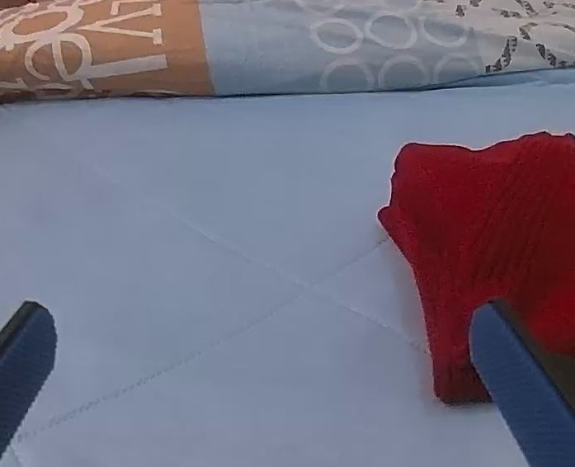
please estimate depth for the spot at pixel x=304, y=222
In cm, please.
about 48.8 centimeters
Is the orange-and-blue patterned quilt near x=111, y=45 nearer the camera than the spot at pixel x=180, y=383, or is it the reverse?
the spot at pixel x=180, y=383
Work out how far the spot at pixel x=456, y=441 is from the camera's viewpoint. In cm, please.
about 26.2 centimeters
